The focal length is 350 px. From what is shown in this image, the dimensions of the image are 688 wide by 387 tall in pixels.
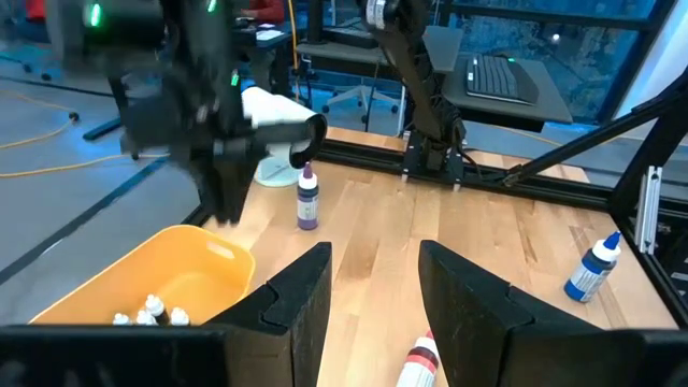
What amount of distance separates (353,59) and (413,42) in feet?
2.021

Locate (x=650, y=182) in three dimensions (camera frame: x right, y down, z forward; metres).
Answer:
(0.551, -0.027, 0.623)

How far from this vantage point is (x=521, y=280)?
0.534m

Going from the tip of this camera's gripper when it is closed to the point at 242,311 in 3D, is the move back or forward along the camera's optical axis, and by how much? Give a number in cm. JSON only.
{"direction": "back", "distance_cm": 4.7}

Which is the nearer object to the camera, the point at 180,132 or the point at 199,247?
the point at 180,132

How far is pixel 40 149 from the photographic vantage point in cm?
246.9

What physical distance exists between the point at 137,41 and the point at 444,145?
0.551 m

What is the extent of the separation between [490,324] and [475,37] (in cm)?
404.7

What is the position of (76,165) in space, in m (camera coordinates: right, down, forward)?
(-1.833, -0.220, 2.336)

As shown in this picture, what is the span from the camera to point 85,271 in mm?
1569

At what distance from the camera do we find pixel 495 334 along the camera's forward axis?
63mm

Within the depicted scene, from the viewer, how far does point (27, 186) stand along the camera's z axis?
2098mm

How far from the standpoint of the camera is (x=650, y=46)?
3.075 m

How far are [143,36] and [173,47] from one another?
2.5 centimetres

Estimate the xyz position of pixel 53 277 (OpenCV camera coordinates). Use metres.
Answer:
(-1.309, 0.359, 1.532)

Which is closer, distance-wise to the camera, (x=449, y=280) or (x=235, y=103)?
(x=449, y=280)

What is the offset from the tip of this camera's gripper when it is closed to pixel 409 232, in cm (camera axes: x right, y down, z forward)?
(9.8, 4.3, 49.7)

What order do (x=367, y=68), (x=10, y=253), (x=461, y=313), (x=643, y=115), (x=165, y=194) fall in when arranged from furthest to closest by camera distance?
(x=165, y=194) → (x=10, y=253) → (x=367, y=68) → (x=643, y=115) → (x=461, y=313)

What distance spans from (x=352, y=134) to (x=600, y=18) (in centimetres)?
358.1

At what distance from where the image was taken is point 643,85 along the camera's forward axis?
3036 mm

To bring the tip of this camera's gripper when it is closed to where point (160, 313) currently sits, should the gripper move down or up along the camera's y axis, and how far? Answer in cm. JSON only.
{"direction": "down", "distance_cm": 11.6}

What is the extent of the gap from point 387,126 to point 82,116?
8.587 feet

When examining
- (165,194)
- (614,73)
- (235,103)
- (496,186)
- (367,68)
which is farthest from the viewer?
(614,73)

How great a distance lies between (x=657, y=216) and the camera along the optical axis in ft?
2.039

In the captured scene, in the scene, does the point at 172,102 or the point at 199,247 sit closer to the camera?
the point at 172,102

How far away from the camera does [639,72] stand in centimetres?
318.8

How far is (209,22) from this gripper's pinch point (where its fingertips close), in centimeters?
26.5
